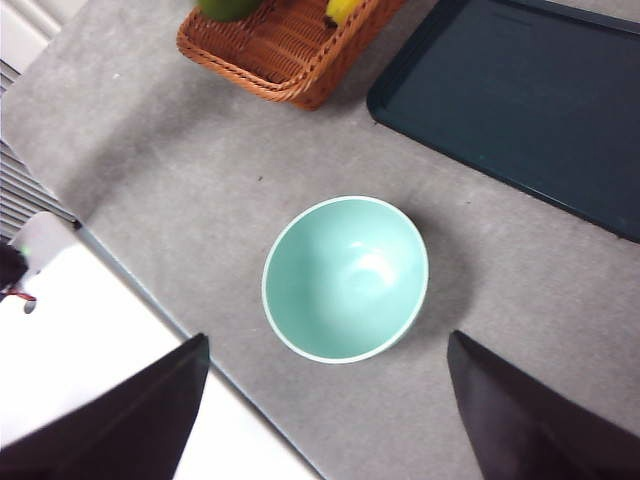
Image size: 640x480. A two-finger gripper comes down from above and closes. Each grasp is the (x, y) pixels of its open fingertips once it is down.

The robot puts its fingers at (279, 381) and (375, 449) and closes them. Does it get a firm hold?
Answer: No

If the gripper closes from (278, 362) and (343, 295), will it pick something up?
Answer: Yes

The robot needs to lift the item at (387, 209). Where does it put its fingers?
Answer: [[284, 354], [332, 301]]

